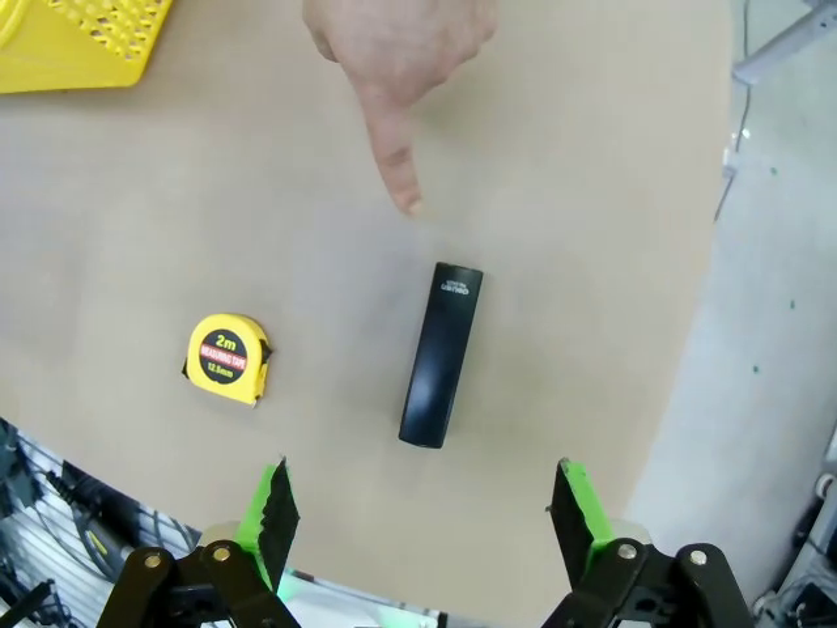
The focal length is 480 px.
Prompt: Poking the stapler at pixel (442, 353) so it drifts away from the tape measure at pixel (225, 357): left or right side, as the camera sees it?
Response: Left.

Prompt: Is the tape measure at pixel (225, 357) farther from the left or right edge of the photo?
Response: Right.

